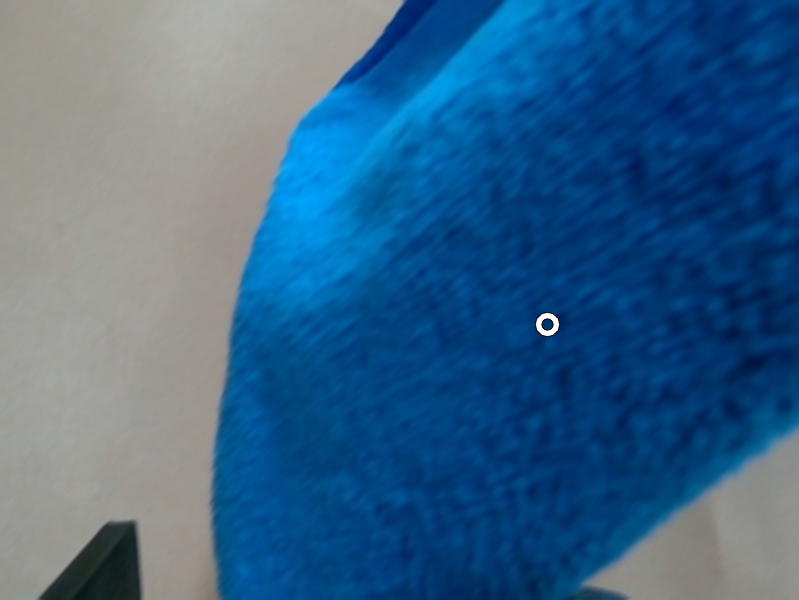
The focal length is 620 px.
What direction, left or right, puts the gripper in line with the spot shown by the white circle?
right

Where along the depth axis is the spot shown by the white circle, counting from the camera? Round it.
about 12 centimetres

